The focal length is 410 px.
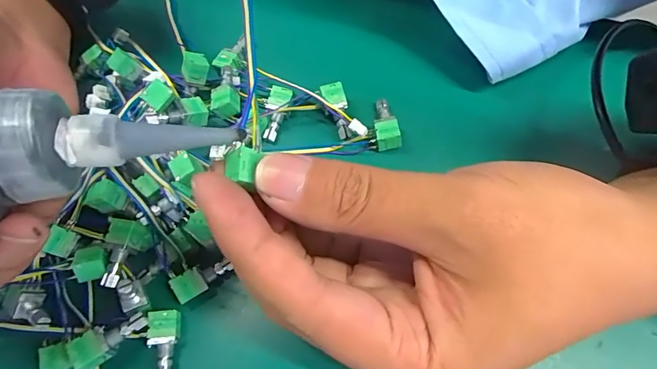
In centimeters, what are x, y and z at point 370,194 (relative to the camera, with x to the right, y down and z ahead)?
(1.2, 0.3, 12.0)

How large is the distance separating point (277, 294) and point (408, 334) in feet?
0.127

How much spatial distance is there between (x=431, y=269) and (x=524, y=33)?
140 millimetres

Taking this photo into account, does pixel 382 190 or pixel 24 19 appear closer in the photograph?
pixel 382 190

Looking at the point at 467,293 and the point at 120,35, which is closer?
the point at 467,293

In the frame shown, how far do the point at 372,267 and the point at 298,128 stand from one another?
9.2 cm

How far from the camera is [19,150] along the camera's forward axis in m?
0.102

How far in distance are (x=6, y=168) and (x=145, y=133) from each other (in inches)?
1.31

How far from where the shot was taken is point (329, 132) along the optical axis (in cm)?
21.2

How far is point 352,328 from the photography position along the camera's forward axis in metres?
0.112

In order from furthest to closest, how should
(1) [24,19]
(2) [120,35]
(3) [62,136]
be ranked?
(2) [120,35] → (1) [24,19] → (3) [62,136]

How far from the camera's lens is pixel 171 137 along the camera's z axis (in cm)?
12.2

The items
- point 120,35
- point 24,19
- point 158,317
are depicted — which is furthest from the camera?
point 120,35

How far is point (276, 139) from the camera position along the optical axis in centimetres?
21.4

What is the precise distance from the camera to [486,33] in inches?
7.95

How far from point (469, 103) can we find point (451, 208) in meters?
0.125

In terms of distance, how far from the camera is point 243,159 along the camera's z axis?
0.126 metres

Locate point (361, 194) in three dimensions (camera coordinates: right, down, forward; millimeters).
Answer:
(10, 3, 121)

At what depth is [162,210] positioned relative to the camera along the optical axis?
18.7 cm

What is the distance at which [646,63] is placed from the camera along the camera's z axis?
136mm

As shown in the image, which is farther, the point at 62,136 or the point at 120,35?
the point at 120,35

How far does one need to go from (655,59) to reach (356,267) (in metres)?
0.121

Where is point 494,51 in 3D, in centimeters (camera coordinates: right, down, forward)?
(8.1, -6.5, 20.2)
